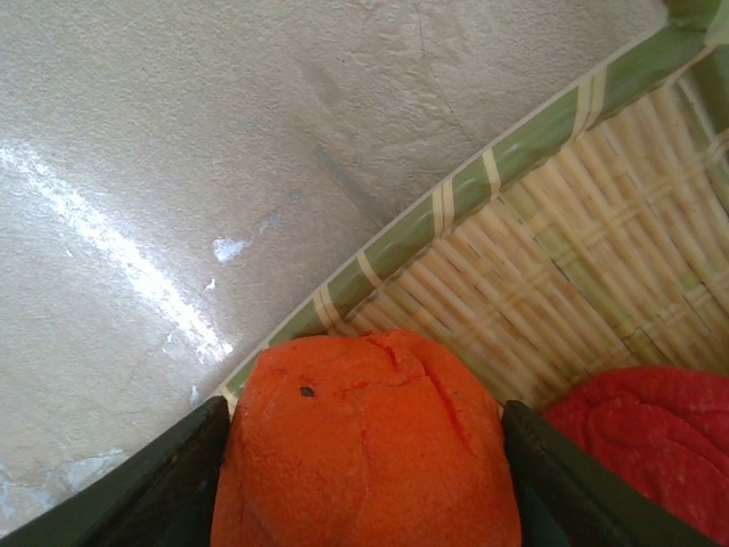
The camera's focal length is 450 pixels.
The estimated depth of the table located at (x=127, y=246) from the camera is 104 mm.
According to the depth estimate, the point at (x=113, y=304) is 108 mm from the camera.
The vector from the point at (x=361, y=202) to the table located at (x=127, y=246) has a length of 56 mm.
